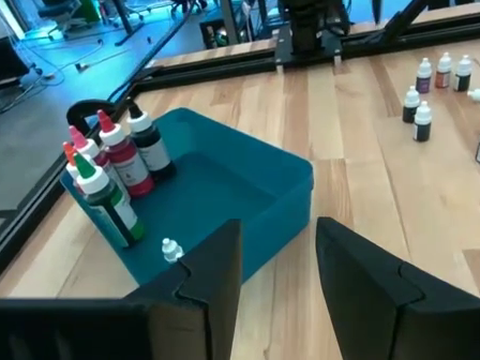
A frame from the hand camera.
Q1. Depth reading at the white-capped bottle at (422, 117) in metres? Digits only.
A1. 0.402

Q2. Depth reading at the red-bodied bottle at (122, 151) in metres? Digits only.
A2. 0.412

Q3. Depth reading at the small whitish food coloring bottle at (444, 69) in metres? Digits only.
A3. 0.488

